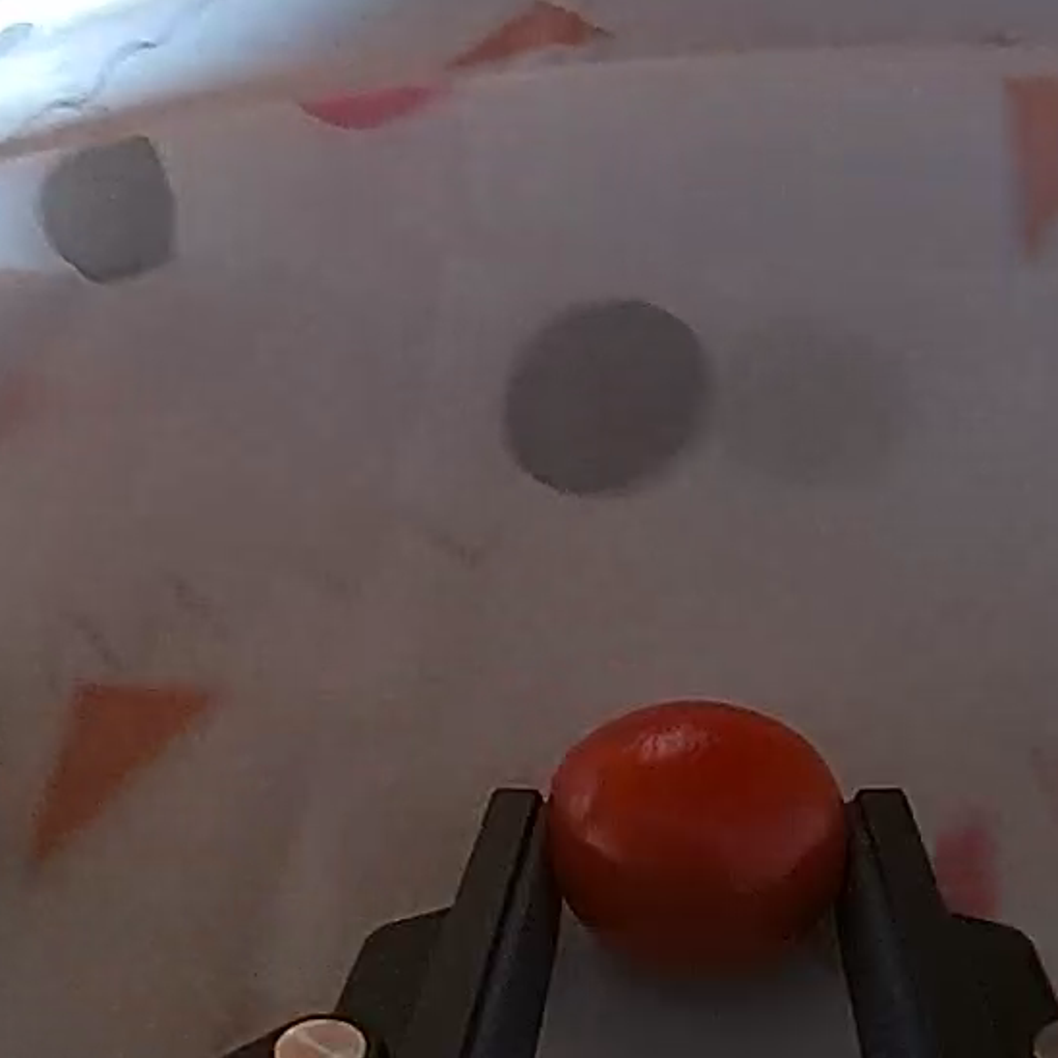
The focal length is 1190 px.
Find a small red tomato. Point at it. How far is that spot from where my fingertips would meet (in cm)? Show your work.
Where the fingertips would meet: at (703, 833), depth ≈ 12.9 cm
Small red tomato: at (694, 817), depth ≈ 10.7 cm
Ahead = object depth − fingertip depth = 10.7 − 12.9 = -2.2 cm
Right of the fingertips ≈ -0.1 cm
Down from the fingertips ≈ -0.8 cm
Distance = √(ahead² + right² + down²) = √((-2.2)² + (-0.1)² + (-0.8)²) = 2.3 cm
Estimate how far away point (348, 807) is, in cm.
13.4
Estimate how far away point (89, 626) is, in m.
0.15
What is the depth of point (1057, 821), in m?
0.13
